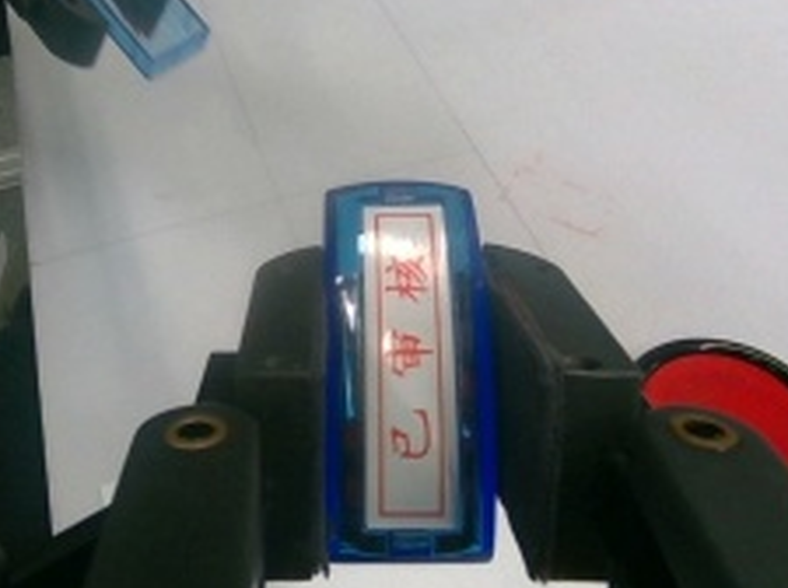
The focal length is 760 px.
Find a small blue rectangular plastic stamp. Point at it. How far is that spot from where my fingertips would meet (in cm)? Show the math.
Where the fingertips would meet: at (394, 326), depth ~ 11.2 cm
Small blue rectangular plastic stamp: at (411, 397), depth ~ 9.0 cm
Forward = object depth - fingertip depth = 9.0 - 11.2 = -2.2 cm
Right of the fingertips ~ 0.0 cm
Down from the fingertips ~ 0.7 cm
Distance = sqrt(forward**2 + right**2 + down**2) = sqrt((-2.2)**2 + 0.0**2 + 0.7**2) = 2.3 cm
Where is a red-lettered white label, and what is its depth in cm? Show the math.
Pixel: (404, 260)
Opposite edges: (406, 207), (412, 526)
Apparent size = sqrt((412 - 406)**2 + (526 - 207)**2) = 319 px
Real size ~ 4.0 cm
Distance from the camera = focal length * real size / apparent size = 760 * 4.0 / 319 = 9.5 cm
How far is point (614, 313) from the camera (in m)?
0.284
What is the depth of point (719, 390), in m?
0.248
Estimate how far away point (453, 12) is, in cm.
40.8
